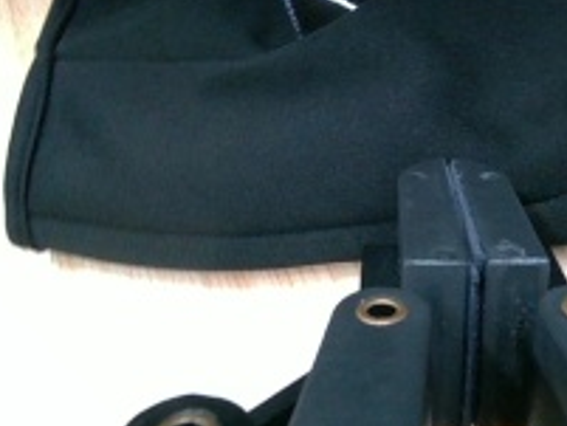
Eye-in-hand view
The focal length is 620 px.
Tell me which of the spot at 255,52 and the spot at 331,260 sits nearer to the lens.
The spot at 331,260.
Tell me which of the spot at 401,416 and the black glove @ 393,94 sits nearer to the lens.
The spot at 401,416.
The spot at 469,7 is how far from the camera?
About 13.3 centimetres.
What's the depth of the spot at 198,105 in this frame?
About 13.1 centimetres.
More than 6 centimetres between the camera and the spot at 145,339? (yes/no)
Yes.
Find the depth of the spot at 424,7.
About 13.6 centimetres.
